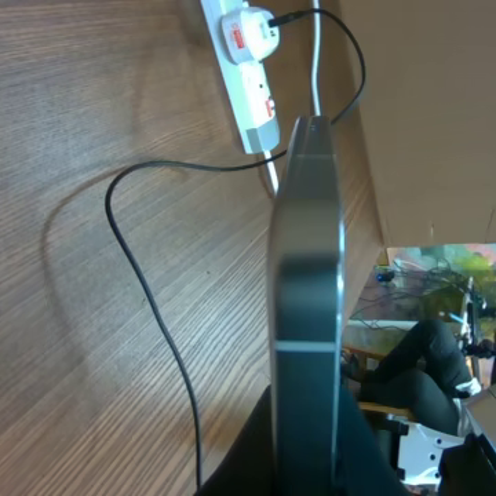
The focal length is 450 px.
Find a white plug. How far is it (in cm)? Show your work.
Pixel: (251, 39)
Opposite edges: (226, 42), (272, 27)
Size in the image = √((272 - 226)² + (42 - 27)²) = 48 px
Real size ≈ 5.1 cm
Distance from the camera = focal length · real size / size in the image = 450 · 5.1 / 48 = 47.8 cm
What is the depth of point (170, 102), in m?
0.42
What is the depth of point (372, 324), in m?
2.54
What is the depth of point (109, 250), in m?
0.35
